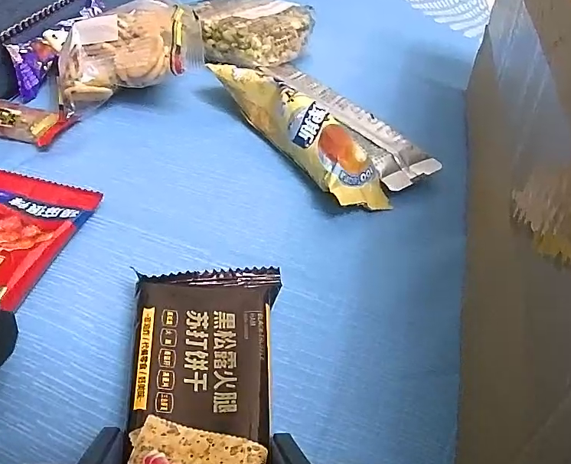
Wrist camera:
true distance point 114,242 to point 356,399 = 0.115m
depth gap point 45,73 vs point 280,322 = 0.107m
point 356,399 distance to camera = 0.189m
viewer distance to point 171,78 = 0.337m
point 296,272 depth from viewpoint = 0.229m
